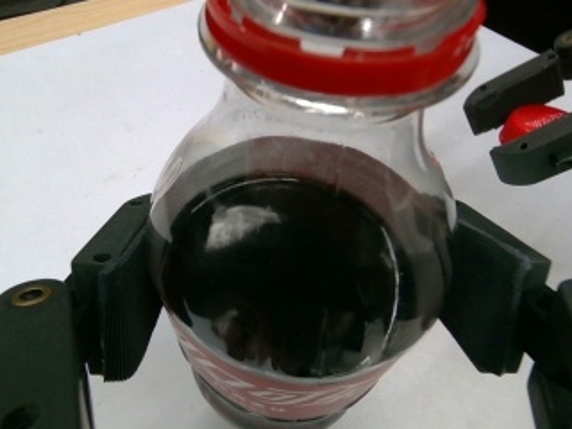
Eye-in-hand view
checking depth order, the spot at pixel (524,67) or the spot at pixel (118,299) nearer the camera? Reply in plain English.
Of the spot at pixel (524,67) and the spot at pixel (118,299), the lower depth value goes to the spot at pixel (118,299).

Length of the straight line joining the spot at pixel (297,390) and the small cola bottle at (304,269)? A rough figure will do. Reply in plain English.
The Euclidean distance from the spot at pixel (297,390) to the small cola bottle at (304,269) measures 3 centimeters.

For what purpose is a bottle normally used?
A bottle is normally used to hold and pour liquids.

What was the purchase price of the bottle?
The photo cannot show that.

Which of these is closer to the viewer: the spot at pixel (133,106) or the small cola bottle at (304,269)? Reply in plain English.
Weighing the spot at pixel (133,106) against the small cola bottle at (304,269) for camera distance, the nearer is the small cola bottle at (304,269).

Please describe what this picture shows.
The picture shows an open clear bottle of dark liquid held between two black gripper jaws above a white surface, while another black gripper at the right holds a small red object.

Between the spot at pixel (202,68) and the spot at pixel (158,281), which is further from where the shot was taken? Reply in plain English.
Between the spot at pixel (158,281) and the spot at pixel (202,68), the more distant from the lens is the spot at pixel (202,68).

